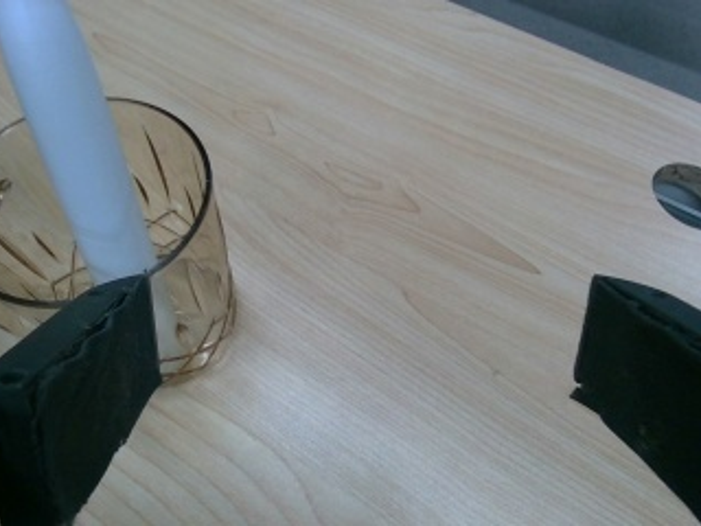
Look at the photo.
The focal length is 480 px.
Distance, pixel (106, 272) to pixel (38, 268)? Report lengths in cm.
~3.5 cm
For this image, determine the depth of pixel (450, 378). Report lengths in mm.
Estimated at 225 mm.
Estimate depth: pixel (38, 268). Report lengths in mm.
Pixel (38, 268) sits about 175 mm away.
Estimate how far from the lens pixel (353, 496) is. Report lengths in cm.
19.7 cm, roughly.
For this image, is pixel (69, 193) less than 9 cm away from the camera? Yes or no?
No.
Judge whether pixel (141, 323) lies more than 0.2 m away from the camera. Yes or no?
No.
